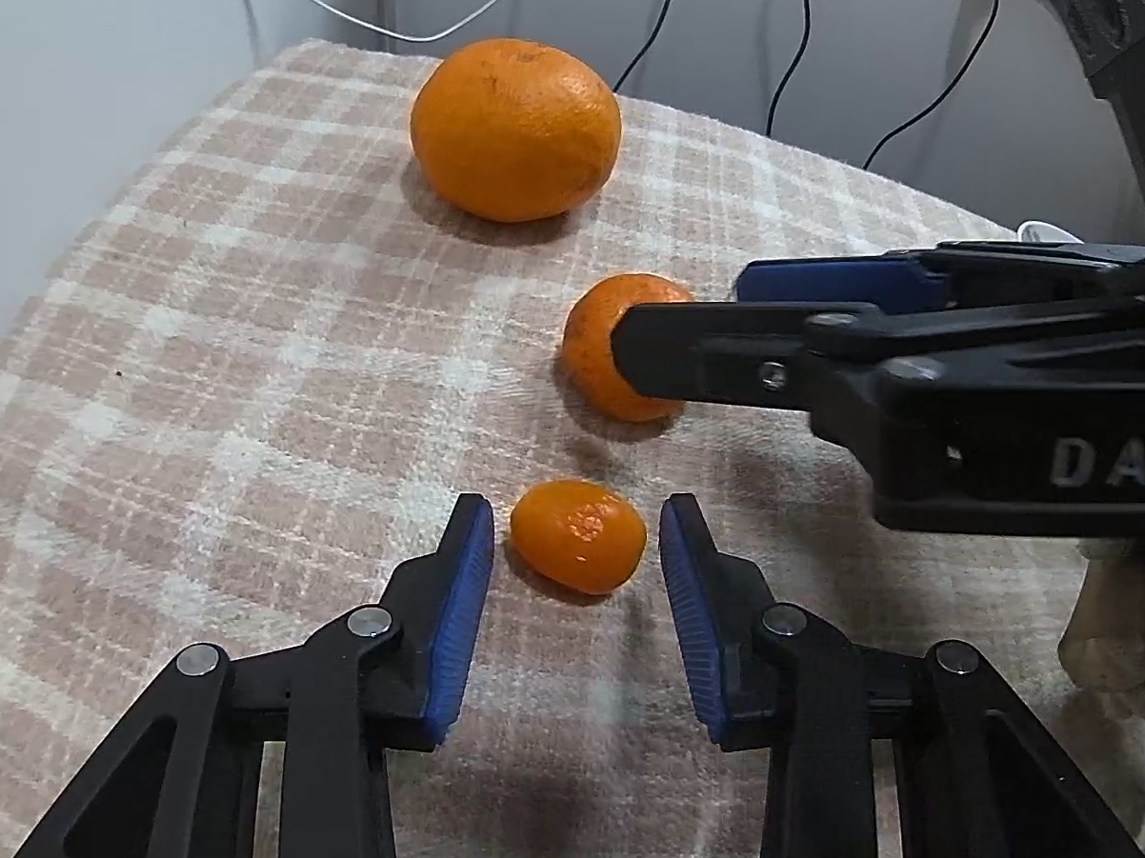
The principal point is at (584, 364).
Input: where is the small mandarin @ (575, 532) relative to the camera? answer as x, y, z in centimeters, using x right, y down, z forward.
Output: (0.0, 3.5, 11.5)
